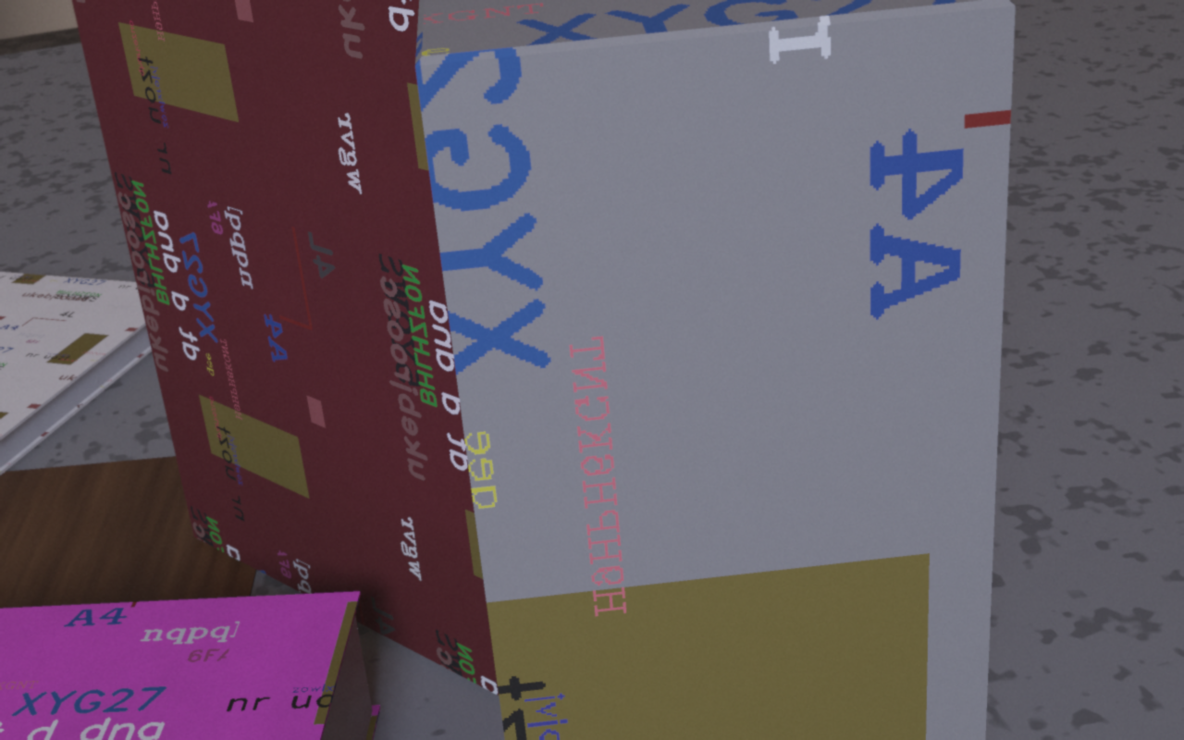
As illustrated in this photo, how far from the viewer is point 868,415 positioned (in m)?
0.207

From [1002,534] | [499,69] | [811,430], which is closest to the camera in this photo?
[499,69]

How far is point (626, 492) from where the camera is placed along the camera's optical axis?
0.210 m

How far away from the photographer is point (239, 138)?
368 mm

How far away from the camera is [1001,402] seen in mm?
498

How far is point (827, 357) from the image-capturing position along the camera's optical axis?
0.666 ft

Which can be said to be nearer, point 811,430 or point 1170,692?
point 811,430

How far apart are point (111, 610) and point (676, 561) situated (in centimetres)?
20.4

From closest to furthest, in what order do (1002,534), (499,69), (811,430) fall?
(499,69), (811,430), (1002,534)

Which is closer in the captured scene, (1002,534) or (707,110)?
(707,110)

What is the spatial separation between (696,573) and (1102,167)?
1.632ft

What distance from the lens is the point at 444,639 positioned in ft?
1.298

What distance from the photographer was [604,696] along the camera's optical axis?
224 millimetres

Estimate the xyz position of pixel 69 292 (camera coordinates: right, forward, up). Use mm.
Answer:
(-193, 601, 28)

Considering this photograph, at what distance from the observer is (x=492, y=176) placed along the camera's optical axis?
0.189m

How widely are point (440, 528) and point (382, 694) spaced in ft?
0.160

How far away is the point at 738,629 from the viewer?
0.725 feet

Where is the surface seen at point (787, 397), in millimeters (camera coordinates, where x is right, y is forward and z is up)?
(25, 205, -3)

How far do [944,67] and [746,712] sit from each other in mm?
94

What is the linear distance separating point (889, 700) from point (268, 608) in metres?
0.184

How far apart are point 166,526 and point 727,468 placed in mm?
299

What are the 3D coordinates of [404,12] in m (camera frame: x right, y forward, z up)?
(-0.036, 0.314, 0.069)
